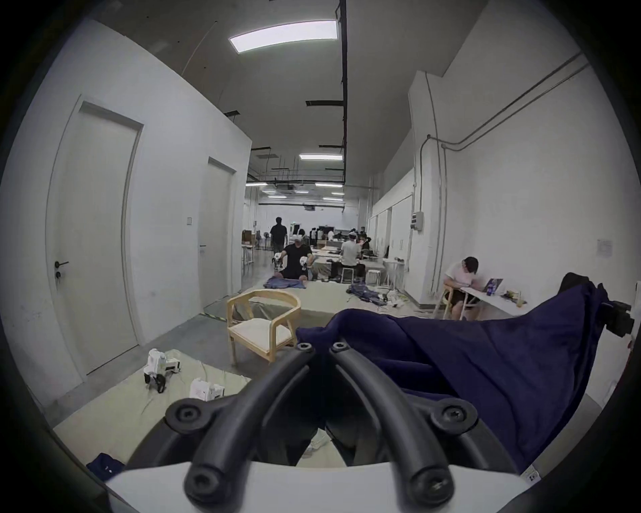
1. What's the depth to the spot at pixel (204,315)?
2.36 meters.
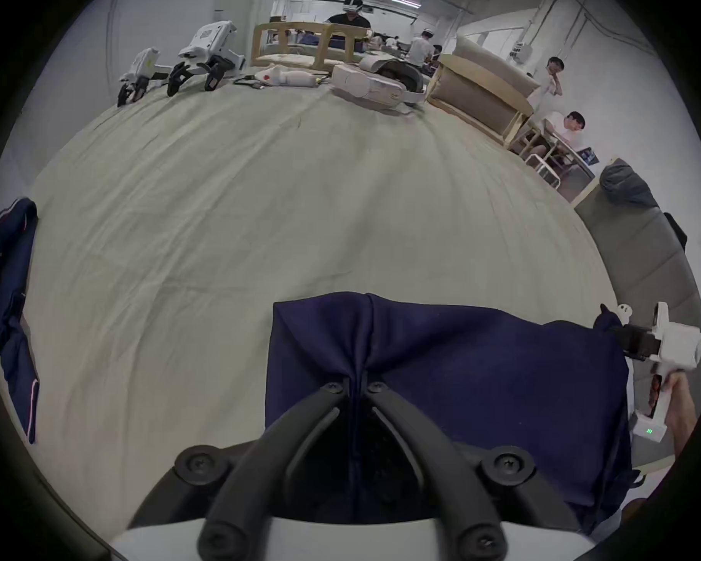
2. What's the depth to the spot at pixel (420,419)?
0.07 meters.
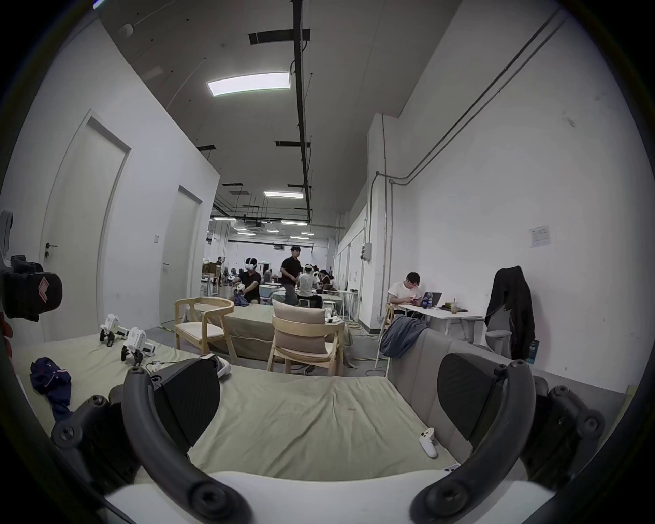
3. What's the depth to the spot at pixel (352,249)?
6.22 meters.
